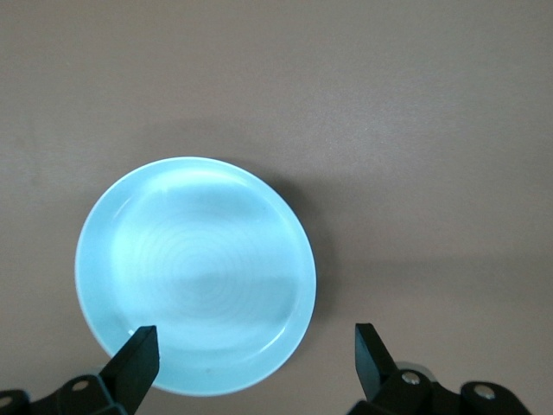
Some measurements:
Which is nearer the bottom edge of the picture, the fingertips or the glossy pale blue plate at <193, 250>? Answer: The fingertips are closer to the bottom edge than the glossy pale blue plate at <193, 250>.
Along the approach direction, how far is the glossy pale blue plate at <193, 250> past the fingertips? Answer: Estimated 11.3 centimetres.
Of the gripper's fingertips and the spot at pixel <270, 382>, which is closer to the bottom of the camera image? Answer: The spot at pixel <270, 382> is nearer the bottom of the camera image than the gripper's fingertips.
